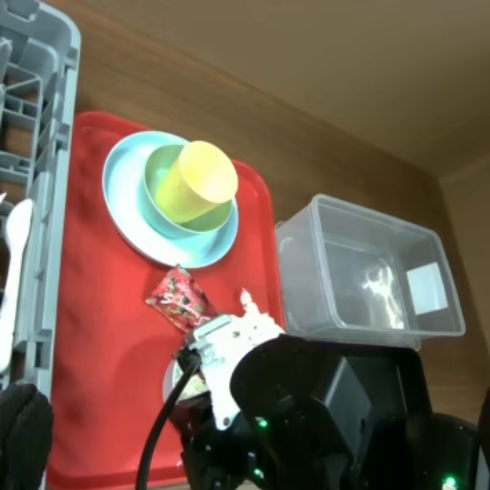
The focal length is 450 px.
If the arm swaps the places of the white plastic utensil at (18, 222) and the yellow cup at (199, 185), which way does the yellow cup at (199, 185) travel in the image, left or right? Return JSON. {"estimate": "left"}
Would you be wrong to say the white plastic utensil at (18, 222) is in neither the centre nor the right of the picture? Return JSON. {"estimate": "no"}
